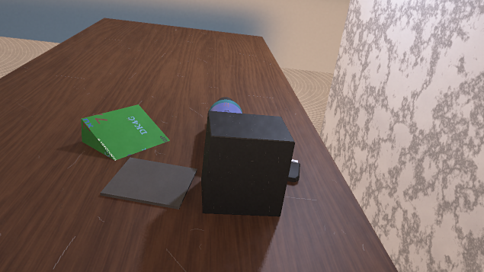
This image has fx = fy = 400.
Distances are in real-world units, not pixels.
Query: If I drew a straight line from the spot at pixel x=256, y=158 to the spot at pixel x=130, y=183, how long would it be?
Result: 143 millimeters.
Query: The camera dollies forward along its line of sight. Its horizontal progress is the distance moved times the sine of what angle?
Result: 66°.
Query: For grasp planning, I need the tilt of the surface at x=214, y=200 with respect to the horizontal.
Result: 90°.
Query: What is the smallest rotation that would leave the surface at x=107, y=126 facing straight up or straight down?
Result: 26°.
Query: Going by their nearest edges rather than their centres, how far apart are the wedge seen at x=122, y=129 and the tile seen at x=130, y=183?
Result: 9 millimeters.
